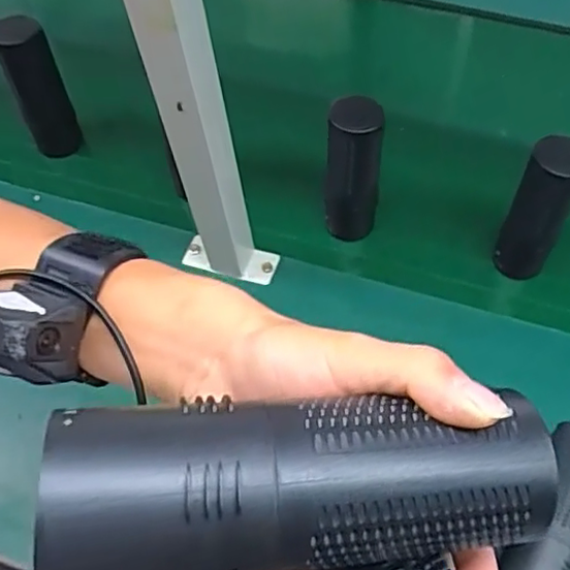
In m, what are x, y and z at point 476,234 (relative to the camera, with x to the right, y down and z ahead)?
(0.216, -0.057, 0.693)

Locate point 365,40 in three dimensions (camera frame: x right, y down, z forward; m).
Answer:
(0.143, -0.435, 1.091)

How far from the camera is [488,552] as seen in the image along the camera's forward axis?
9.67 inches

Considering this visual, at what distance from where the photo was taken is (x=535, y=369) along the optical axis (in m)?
0.62

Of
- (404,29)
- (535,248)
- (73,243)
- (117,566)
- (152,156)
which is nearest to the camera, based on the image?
(117,566)

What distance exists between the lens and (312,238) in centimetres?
73.3

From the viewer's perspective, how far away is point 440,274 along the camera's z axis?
0.70 metres

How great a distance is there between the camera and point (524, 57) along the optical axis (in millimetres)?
986

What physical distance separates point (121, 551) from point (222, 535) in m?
0.03

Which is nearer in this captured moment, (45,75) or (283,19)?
(45,75)

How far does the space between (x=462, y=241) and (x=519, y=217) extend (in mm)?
105

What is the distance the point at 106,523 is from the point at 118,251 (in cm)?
14.1

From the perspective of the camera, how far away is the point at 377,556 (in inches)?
8.23

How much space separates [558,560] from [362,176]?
1.227 feet

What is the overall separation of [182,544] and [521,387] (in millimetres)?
503

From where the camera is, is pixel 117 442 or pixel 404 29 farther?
pixel 404 29

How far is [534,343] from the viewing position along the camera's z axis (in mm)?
619

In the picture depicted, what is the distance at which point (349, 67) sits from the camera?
1.18 m

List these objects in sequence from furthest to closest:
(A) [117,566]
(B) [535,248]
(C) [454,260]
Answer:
(C) [454,260]
(B) [535,248]
(A) [117,566]

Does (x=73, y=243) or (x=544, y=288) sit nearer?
(x=73, y=243)

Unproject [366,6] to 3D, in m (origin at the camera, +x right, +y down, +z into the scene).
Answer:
(0.135, -0.462, 1.012)

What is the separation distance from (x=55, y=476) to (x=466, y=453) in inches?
4.91

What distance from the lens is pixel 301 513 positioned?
19.4 cm
